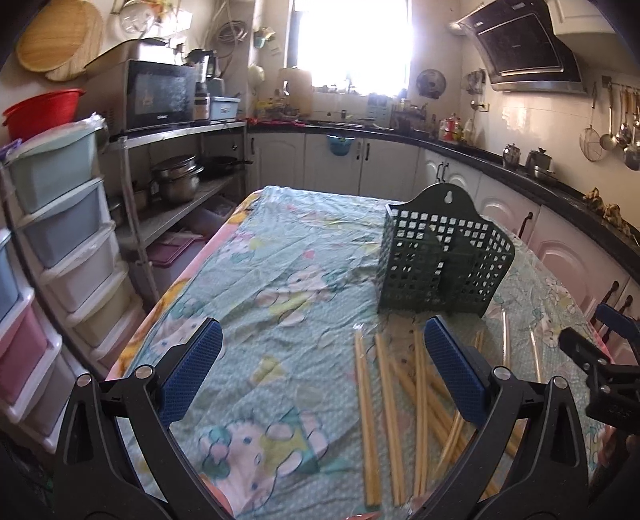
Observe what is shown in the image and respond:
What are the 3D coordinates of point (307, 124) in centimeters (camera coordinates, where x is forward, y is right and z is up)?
(170.9, -9.4, 100.4)

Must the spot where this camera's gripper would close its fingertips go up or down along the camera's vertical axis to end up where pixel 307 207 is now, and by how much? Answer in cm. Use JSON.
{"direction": "up", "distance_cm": 15.1}

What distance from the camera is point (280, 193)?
2.168 feet

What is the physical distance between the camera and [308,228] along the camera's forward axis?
512mm

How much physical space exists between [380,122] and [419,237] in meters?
2.036

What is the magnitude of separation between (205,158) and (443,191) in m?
1.736

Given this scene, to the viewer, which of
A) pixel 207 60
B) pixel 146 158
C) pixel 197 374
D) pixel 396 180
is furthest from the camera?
pixel 396 180

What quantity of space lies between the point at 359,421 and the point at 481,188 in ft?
3.439

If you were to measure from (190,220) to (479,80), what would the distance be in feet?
7.999

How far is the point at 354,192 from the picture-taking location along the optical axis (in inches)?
70.08

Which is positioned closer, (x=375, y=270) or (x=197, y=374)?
(x=197, y=374)

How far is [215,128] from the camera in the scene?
3.617 feet

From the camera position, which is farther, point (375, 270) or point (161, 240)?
point (161, 240)

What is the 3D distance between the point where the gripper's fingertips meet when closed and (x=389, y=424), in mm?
145

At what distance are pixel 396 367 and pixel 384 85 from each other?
235.6 cm

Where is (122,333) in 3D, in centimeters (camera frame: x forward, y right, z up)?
(61.0, -67.5, -26.9)

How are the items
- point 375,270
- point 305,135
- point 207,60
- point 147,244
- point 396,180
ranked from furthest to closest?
1. point 396,180
2. point 305,135
3. point 207,60
4. point 147,244
5. point 375,270

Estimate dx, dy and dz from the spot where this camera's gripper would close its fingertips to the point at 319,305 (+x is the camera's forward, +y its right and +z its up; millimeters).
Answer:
(189, 0, -32)

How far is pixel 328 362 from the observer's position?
9.56 inches

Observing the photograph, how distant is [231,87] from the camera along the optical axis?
5.144 feet

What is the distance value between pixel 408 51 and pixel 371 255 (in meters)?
2.301

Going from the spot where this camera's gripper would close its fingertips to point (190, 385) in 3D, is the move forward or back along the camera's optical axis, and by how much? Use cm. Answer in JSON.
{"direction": "back", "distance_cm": 5.8}

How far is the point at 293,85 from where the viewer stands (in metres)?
1.812

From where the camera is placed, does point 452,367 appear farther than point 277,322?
No

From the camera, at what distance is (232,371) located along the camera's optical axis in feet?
0.727

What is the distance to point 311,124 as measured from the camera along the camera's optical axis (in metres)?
1.686

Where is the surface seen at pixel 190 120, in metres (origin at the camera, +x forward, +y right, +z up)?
(0.838, -0.553, 0.578)
